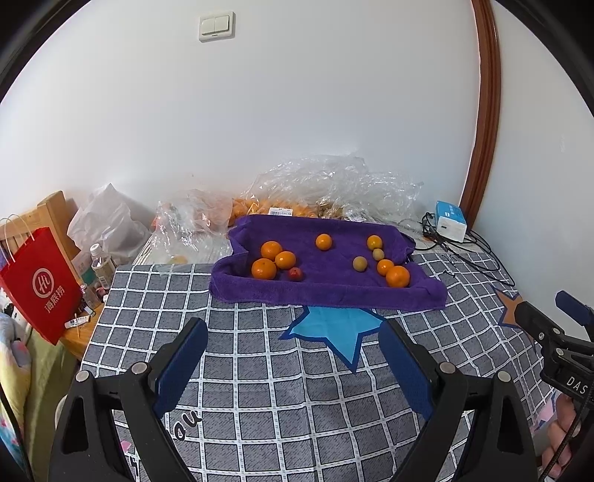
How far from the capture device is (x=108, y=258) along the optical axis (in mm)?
416

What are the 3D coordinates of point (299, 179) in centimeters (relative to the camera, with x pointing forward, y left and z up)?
(53.6, -1.3, 19.1)

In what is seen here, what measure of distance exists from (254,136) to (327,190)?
0.754ft

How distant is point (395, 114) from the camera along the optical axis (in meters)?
0.480

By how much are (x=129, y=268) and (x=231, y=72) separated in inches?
19.64

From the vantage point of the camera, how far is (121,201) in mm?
462

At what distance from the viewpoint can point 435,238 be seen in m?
0.516

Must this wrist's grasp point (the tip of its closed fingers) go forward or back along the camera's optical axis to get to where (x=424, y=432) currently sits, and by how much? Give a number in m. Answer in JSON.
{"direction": "back", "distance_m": 0.089}

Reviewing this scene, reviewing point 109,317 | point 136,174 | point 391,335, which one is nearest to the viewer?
point 391,335

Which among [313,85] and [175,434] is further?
[313,85]

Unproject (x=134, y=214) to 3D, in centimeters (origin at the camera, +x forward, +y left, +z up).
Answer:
(59.6, 51.2, 13.8)

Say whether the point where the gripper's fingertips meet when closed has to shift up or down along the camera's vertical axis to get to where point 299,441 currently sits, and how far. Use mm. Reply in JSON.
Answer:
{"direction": "down", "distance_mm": 159}

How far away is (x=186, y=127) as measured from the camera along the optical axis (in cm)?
47.3

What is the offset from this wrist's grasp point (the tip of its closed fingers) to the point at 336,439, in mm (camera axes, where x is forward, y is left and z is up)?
(53, -46, -159)

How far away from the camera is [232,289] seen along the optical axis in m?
0.331

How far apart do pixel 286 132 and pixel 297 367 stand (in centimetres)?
51.3

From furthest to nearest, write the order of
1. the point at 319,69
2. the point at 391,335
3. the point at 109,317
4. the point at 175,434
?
the point at 319,69, the point at 109,317, the point at 175,434, the point at 391,335

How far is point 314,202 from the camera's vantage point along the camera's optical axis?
0.552m

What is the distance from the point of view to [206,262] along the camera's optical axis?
1.336ft

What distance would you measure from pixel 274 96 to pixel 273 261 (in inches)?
15.70

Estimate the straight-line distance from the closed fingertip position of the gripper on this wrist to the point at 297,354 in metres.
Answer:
0.168

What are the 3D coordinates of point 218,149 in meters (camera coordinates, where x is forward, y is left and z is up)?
(0.520, 0.194, 0.278)

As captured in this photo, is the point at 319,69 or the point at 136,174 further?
the point at 136,174

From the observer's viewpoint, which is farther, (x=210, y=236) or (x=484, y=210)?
(x=484, y=210)

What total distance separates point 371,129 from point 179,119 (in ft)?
1.639

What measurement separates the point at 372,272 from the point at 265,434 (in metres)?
0.316

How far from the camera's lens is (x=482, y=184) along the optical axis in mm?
533
